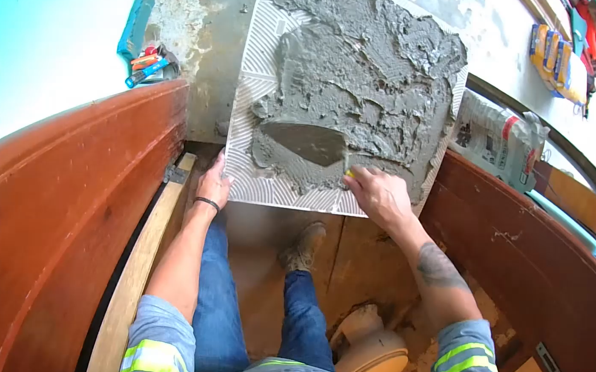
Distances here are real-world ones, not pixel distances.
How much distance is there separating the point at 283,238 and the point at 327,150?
718 millimetres

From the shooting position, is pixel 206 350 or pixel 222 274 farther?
pixel 222 274

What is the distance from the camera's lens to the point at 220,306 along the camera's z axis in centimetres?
50.5

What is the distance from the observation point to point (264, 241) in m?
1.19

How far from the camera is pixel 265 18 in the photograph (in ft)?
1.50

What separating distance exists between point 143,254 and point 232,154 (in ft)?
0.94

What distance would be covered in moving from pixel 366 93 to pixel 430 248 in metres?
0.36

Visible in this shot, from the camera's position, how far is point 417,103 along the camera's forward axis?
592 mm

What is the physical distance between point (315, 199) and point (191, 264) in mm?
361

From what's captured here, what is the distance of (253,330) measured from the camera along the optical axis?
1.36 metres

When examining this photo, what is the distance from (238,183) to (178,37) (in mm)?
537

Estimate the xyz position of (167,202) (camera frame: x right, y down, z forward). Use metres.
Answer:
(-0.308, 0.037, 0.564)

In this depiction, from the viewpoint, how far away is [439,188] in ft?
2.35

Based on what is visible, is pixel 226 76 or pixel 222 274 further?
pixel 226 76

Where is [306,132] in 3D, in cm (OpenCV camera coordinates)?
(1.8, -10.4, 50.1)

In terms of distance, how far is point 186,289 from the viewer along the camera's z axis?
361mm

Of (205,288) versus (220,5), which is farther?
(220,5)

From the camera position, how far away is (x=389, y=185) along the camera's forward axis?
43.6 centimetres

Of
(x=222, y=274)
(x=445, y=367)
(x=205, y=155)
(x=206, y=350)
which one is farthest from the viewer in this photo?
(x=205, y=155)

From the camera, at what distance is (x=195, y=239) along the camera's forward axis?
0.43 m

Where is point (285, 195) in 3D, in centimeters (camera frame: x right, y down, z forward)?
(-3.0, 2.4, 64.2)

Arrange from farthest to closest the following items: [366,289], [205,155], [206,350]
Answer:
[366,289] → [205,155] → [206,350]

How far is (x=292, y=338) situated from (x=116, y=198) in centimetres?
58.6
